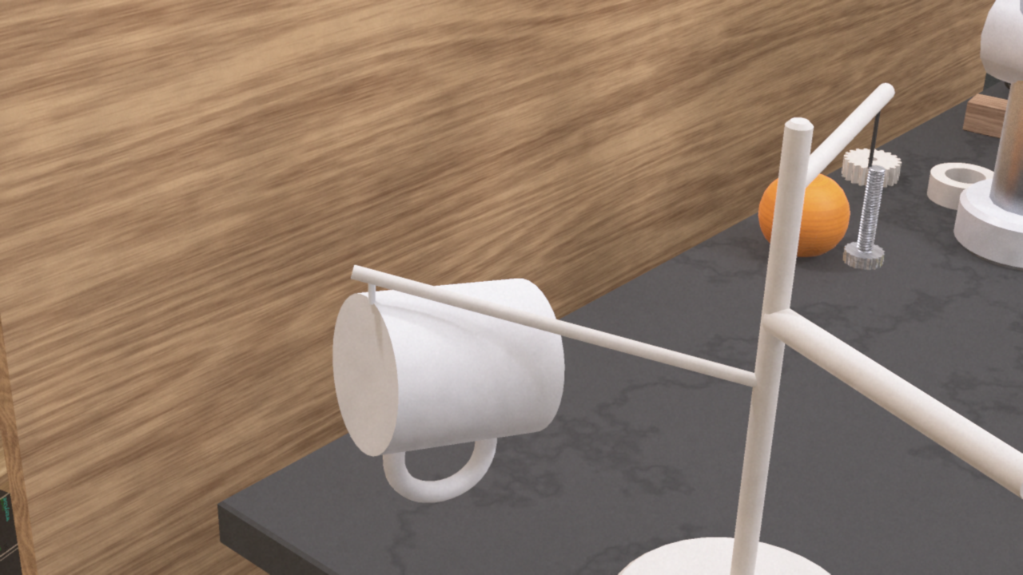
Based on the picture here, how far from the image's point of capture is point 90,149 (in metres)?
0.879

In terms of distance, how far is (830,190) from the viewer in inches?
41.47

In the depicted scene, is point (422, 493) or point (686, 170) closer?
point (422, 493)

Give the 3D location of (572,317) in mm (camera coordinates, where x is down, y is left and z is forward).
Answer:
(20, -41, 989)

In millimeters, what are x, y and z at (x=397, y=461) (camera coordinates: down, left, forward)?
(78, 51, 666)

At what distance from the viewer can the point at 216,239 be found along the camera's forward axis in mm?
978

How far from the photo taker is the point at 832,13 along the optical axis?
1.527 m

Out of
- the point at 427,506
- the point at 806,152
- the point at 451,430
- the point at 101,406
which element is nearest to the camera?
the point at 806,152

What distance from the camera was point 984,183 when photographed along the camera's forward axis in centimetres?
112.6

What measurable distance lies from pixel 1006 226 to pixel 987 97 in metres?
0.295

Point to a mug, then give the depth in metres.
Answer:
[443, 378], 0.622 metres

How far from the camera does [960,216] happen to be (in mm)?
1102

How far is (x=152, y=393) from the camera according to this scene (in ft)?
3.213

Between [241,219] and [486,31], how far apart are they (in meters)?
0.253

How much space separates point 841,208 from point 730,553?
0.384 m

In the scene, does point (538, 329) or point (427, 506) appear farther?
point (427, 506)

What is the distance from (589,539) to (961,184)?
1.783ft

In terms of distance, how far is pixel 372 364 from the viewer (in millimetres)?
633
